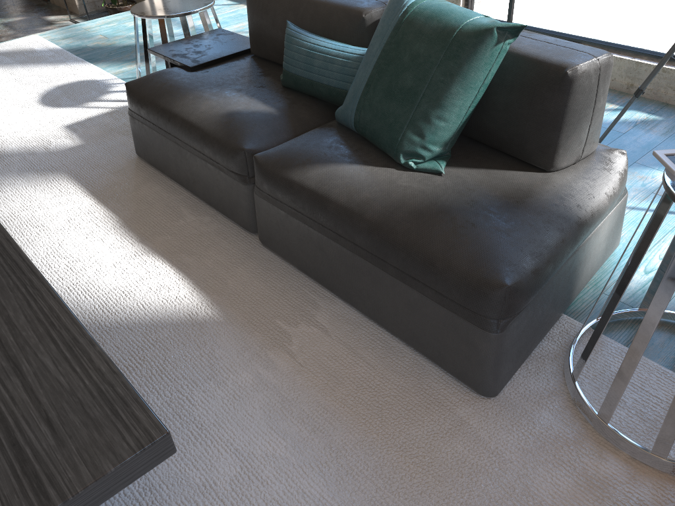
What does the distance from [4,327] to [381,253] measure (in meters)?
0.95

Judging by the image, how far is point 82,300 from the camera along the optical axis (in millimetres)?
1935

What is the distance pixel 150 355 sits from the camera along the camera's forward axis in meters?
1.71

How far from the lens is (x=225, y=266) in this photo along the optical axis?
204 centimetres

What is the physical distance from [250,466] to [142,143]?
173cm

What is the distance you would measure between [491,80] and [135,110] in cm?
158

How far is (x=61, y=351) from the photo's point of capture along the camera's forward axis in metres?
1.32

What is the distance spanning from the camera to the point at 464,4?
3586mm

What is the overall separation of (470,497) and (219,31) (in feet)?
8.36

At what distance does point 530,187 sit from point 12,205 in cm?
210

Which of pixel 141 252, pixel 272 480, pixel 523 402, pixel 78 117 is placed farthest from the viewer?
pixel 78 117

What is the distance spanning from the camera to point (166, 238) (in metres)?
2.20

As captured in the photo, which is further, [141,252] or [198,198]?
[198,198]

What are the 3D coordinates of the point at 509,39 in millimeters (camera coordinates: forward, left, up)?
(1607, -472, 586)

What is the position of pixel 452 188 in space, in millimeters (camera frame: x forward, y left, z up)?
(1641, -323, 180)

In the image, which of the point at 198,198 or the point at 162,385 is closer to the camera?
the point at 162,385

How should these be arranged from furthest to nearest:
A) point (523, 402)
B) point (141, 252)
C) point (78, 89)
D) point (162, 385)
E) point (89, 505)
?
point (78, 89) > point (141, 252) > point (162, 385) > point (523, 402) > point (89, 505)

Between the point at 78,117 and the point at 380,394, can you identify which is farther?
the point at 78,117

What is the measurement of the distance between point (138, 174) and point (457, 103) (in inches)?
62.0

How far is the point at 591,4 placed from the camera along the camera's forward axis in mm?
3043

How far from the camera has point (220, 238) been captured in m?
2.19

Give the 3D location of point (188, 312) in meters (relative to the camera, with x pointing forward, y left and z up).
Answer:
(1.85, 0.47, -0.19)

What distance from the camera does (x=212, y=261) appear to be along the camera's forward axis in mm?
2064
